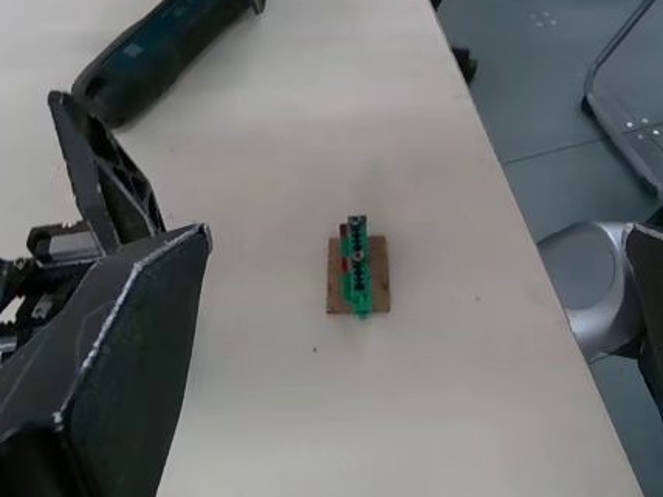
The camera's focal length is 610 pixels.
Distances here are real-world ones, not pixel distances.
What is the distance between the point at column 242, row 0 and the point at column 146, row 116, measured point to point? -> 10.3 centimeters.
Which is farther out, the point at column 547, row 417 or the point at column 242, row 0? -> The point at column 242, row 0.
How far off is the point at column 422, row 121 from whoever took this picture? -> 33.9 centimeters.
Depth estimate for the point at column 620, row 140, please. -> 119.8 centimeters.
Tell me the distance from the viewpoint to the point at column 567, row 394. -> 23.7 centimeters.
